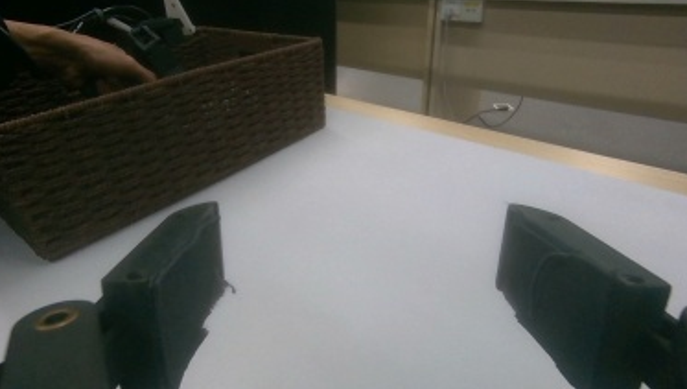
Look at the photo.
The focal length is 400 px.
Which one's further back, pixel column 450, row 107 or pixel column 640, row 52? Reply in plain English.
Answer:
Pixel column 450, row 107, it's more distant.
Pixel column 601, row 100 or pixel column 636, row 0, farther from camera? Reply in plain English.
Answer:
The farther one is pixel column 601, row 100.
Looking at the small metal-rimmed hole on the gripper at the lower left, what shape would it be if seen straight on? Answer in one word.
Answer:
Circle
How far into the scene is pixel column 185, row 83, counting from the camera? Reply in plain English.
Answer:
I'd say 38.6 cm.
Camera-to-basket seen at column 163, row 133 range? Reply in plain English.
Answer:
The depth is 38.0 cm.
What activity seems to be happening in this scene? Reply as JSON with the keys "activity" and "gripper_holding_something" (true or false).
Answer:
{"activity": "a hand is reaching into a container while the gripper is open over the table", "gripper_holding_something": false}
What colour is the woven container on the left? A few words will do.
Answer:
Dark brown
